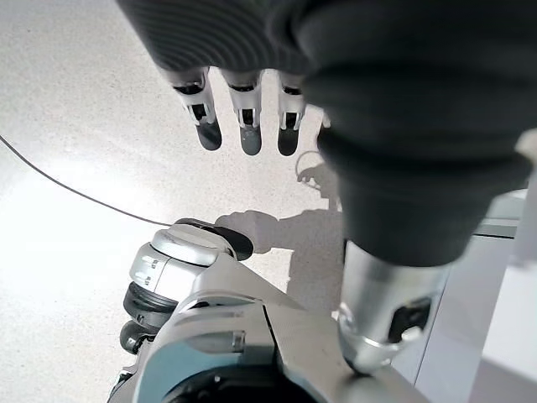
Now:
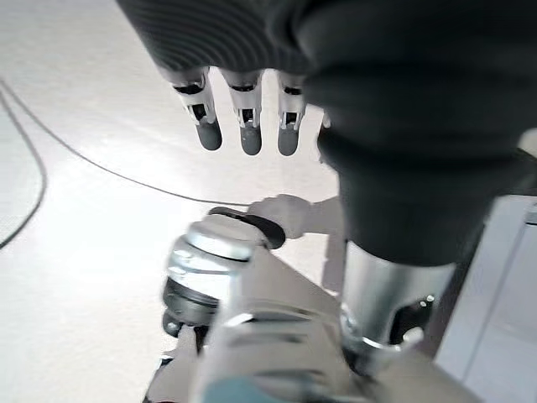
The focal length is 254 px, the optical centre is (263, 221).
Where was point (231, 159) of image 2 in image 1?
[203, 172]
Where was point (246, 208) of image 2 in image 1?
[213, 221]
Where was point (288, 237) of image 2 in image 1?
[255, 250]
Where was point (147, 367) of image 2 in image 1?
[100, 391]
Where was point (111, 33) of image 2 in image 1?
[84, 46]
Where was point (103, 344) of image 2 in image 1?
[52, 366]
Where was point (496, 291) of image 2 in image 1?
[443, 300]
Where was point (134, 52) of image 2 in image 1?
[107, 66]
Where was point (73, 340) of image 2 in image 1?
[17, 361]
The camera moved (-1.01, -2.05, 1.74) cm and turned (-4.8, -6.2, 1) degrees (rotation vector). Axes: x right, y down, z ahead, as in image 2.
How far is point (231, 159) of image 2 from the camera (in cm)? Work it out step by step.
Match in image 1: (203, 172)
Lens distortion: small
With the camera's turn undone = (203, 172) rotated by (4.8, 6.2, -1) degrees = (230, 152)
Disparity in y = 152 - 159 = -7 px, too small to triangulate
Estimated depth ≈ 65.3 cm
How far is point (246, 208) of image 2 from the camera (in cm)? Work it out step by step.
Match in image 1: (213, 221)
Lens distortion: small
With the camera's turn undone = (213, 221) rotated by (4.8, 6.2, -1) degrees = (241, 200)
Disparity in y = 200 - 208 = -8 px, too small to triangulate
Estimated depth ≈ 66.3 cm
